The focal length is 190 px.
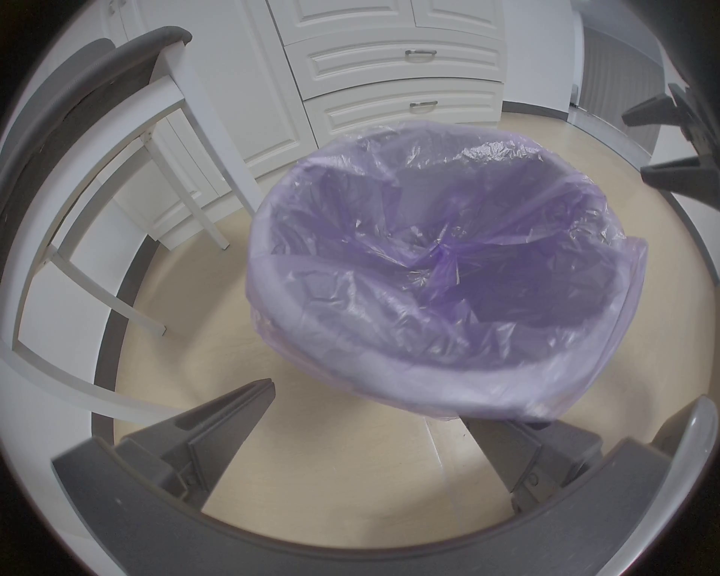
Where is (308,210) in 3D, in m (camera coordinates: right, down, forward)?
(-0.037, -0.057, 0.133)

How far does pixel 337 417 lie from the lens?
0.808 feet

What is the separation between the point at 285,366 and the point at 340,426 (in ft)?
0.44

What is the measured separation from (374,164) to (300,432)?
0.35 metres

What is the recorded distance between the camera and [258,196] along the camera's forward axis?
223 mm

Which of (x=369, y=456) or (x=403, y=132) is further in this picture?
(x=369, y=456)

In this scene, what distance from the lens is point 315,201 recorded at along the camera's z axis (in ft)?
0.46

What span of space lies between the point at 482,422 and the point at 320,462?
0.27 m

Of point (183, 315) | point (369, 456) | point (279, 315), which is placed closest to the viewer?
point (279, 315)

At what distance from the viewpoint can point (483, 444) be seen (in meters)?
0.06

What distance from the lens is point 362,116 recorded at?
508mm

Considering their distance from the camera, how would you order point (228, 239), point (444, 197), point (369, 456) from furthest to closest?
point (228, 239) → point (369, 456) → point (444, 197)

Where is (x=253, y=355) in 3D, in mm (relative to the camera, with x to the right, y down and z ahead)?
(-200, 125, 324)

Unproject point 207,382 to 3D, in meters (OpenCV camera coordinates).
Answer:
(-0.311, 0.193, 0.309)

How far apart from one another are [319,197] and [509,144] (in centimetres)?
17.0

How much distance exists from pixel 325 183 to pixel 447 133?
0.12 meters

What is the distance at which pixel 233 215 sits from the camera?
2.121 ft

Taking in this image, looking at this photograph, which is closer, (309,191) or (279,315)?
(279,315)

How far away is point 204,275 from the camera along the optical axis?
1.611ft

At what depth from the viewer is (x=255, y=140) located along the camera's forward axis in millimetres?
478

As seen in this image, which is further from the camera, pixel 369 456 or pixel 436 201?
pixel 369 456

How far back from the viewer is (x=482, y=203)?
161 mm

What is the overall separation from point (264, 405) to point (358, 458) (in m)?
0.22
